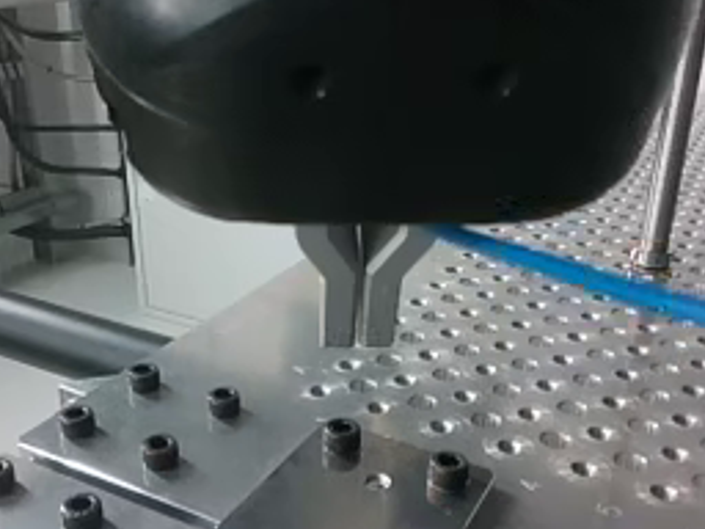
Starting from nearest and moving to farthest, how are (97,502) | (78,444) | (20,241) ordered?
(97,502)
(78,444)
(20,241)

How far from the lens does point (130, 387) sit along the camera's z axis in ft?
0.84

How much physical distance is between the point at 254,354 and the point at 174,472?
0.07 metres

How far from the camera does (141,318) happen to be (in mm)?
1824

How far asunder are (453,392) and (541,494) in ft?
0.17

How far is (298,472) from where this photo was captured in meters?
0.21

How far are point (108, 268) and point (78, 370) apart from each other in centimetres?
180.7

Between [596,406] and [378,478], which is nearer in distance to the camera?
[378,478]

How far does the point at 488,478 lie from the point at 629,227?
0.777ft

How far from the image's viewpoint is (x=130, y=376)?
254 mm

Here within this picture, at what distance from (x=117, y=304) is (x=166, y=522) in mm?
1764

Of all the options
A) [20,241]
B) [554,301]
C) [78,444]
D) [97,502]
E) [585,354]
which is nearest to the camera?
[97,502]

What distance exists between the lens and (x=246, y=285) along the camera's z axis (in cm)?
170.4

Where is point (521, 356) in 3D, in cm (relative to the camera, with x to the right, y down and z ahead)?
(5.7, 3.1, 28.7)

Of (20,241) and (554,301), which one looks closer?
(554,301)

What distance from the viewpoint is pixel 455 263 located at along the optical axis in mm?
366

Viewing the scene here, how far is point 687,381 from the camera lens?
0.27m

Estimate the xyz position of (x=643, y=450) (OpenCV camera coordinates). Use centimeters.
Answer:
(8.0, 5.2, 23.7)

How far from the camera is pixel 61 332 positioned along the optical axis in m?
0.36

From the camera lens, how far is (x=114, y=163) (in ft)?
6.63

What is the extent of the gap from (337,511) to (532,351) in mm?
117

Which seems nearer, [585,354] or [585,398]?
[585,398]

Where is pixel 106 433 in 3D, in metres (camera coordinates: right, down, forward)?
(-0.070, 0.048, 0.232)
